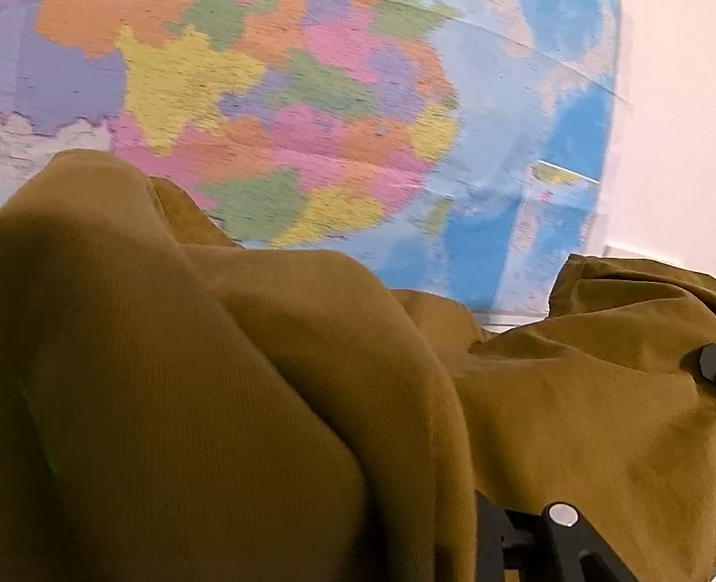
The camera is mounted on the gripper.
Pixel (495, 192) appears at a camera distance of 41.6 cm.
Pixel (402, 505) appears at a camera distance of 6.1 cm.
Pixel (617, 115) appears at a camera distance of 41.2 cm.
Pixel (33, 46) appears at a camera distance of 24.0 cm.
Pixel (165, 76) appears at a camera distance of 29.6 cm.
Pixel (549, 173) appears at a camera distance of 42.2 cm.
